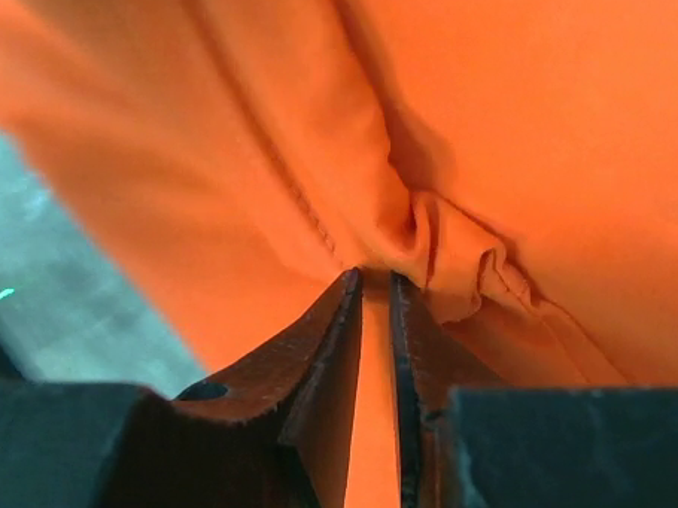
(1) How far is the fingertip position from the orange cloth at <555, 90> (cm)? Digits only.
Solution: 6.5
